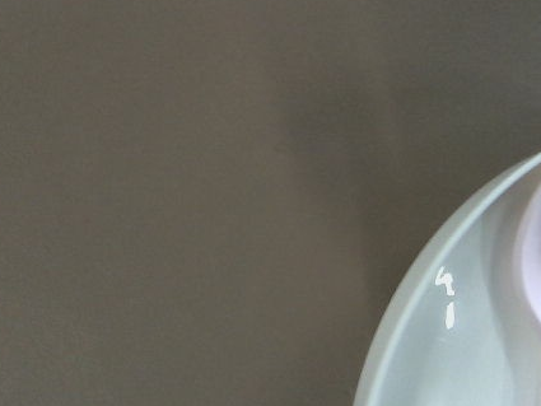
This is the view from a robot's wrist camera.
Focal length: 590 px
Question: quick q: the spot at [369, 284] under 400 millimetres from the cam? Return a boolean.
Answer: true

Question: What depth would a depth sensor at the camera report for the spot at [423, 209]?
Answer: about 202 millimetres

Question: Does the spot at [46, 45] lie beyond 300 millimetres of the camera? Return a boolean.
Answer: false

Question: Looking at this photo, what's the depth of the spot at [326, 317]?
Answer: about 202 millimetres

Question: Compute the depth of the spot at [201, 255] in camera coordinates.
Answer: about 195 millimetres

